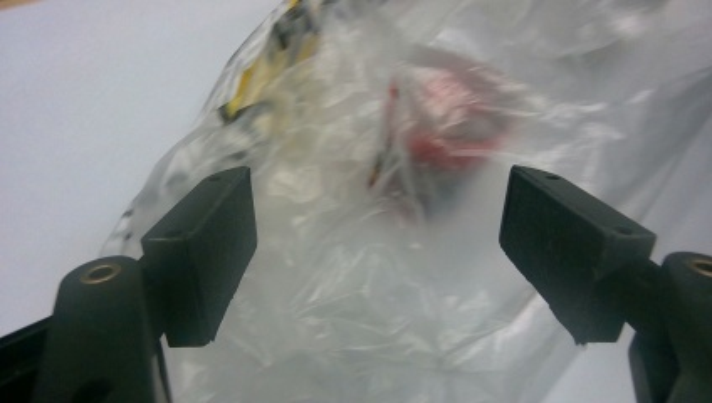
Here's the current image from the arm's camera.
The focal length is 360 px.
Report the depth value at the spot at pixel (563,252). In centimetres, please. 8.0 centimetres
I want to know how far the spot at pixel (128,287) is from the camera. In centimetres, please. 6.2 centimetres
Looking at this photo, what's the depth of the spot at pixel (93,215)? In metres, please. 0.207 metres
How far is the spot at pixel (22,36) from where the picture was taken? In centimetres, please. 27.7 centimetres
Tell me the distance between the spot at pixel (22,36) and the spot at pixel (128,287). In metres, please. 0.335 metres
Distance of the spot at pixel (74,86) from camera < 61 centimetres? Yes
